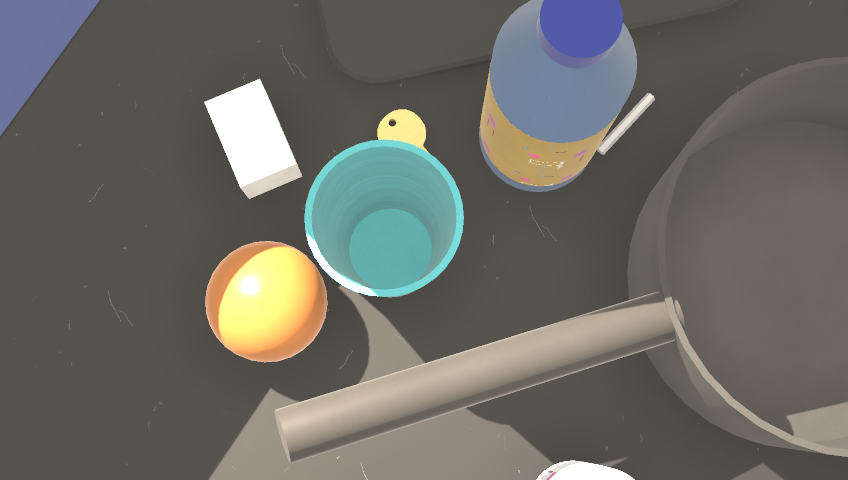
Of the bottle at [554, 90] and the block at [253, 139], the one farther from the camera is the block.
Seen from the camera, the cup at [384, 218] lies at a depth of 62cm.
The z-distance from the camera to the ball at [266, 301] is 56cm.
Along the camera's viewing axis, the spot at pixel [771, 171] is 62cm out.
